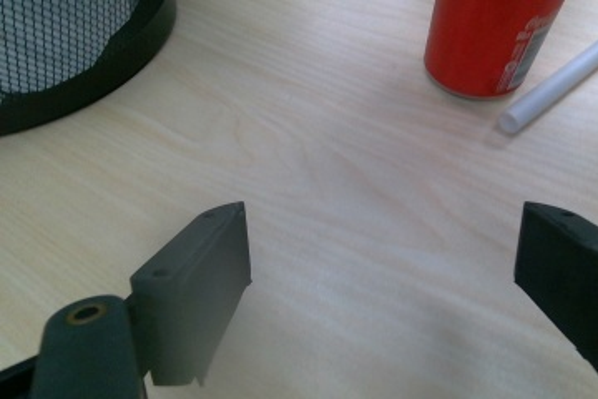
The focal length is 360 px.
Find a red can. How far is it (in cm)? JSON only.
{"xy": [487, 34], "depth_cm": 16.7}
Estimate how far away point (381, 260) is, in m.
0.149
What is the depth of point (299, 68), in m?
0.210
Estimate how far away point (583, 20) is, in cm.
23.6
